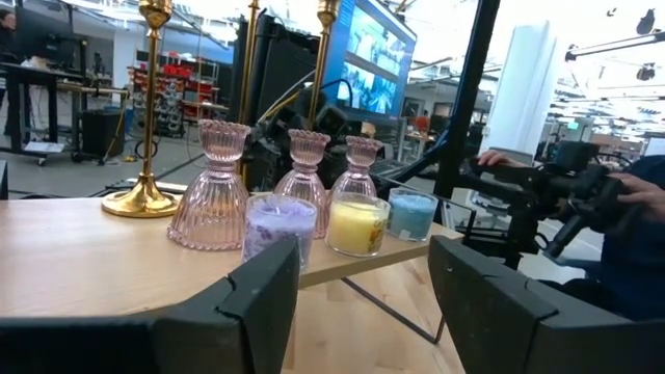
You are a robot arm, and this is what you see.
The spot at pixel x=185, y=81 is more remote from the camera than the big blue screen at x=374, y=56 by 265 cm.
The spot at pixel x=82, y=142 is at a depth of 325 cm.
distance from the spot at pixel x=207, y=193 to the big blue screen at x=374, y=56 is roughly 103 cm
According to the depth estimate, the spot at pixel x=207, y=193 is 26 cm from the camera.
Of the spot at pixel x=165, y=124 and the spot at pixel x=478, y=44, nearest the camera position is the spot at pixel x=478, y=44.
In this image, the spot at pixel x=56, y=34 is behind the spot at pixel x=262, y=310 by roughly 308 cm.
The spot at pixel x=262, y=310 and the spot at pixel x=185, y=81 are 429 cm apart.
